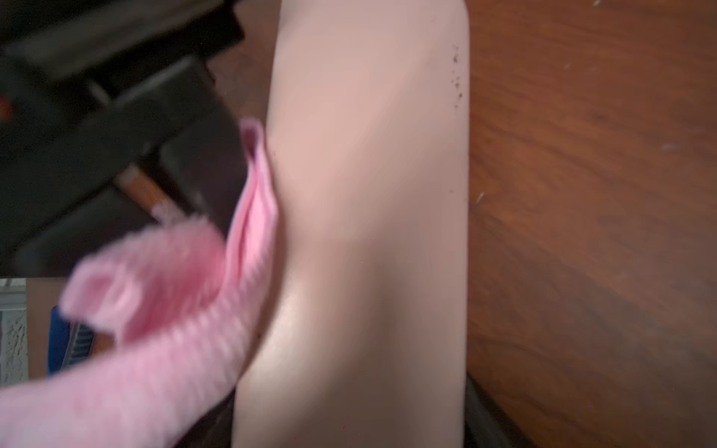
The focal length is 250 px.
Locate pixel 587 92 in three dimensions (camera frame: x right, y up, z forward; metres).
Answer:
(0.083, 0.045, 0.089)

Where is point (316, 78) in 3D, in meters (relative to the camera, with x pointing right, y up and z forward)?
(-0.013, 0.047, 0.086)

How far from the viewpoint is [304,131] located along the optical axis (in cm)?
8.2

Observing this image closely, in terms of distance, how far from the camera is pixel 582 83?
91 millimetres

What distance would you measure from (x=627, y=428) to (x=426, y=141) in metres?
0.10

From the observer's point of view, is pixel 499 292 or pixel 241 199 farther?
pixel 499 292

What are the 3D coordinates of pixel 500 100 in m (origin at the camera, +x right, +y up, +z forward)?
(0.060, 0.048, 0.103)

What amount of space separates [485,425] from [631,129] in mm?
98

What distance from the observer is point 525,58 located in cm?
10.1

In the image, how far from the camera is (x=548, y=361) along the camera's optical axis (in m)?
0.09

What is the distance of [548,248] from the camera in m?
0.09

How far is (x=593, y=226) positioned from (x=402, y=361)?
7.7cm

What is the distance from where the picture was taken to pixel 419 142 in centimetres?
8.1

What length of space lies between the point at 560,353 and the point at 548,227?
40 mm

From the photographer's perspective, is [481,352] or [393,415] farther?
[481,352]

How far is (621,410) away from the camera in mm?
75

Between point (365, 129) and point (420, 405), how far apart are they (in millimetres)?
80

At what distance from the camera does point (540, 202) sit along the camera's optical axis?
3.62 inches

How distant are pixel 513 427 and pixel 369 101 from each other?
9.5 centimetres

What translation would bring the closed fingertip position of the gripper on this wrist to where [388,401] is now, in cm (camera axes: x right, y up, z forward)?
(0.9, 0.4, -2.4)

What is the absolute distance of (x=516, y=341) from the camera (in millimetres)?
90

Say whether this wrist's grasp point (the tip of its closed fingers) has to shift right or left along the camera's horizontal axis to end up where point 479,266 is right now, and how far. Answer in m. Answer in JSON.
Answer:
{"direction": "right", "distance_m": 0.049}

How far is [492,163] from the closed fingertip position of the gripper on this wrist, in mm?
93
